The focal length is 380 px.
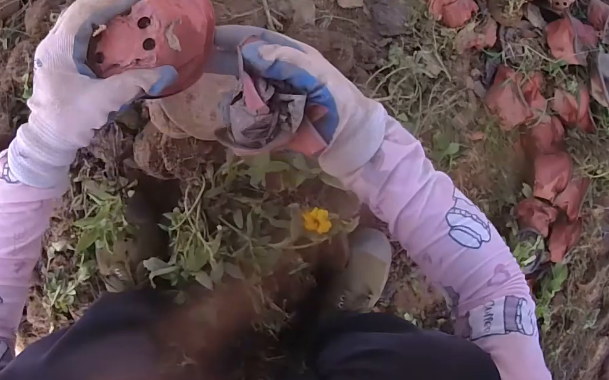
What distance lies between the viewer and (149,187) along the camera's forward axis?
49.9 centimetres

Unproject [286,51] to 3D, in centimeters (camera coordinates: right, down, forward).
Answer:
(-0.8, -9.4, 24.9)

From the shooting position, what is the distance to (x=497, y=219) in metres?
0.64

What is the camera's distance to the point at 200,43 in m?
0.27

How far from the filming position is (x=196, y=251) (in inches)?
15.10

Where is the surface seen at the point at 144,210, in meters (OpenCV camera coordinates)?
(-0.213, 0.028, 0.475)

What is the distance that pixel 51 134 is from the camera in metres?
0.22

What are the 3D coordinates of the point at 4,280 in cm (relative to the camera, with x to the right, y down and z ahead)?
(-22.9, 7.5, 22.2)

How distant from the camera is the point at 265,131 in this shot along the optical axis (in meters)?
0.27

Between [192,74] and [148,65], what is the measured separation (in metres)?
0.04

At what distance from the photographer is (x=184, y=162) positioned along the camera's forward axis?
0.39 metres

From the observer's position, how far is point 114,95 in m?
0.23

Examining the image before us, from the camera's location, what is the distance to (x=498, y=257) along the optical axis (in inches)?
11.58
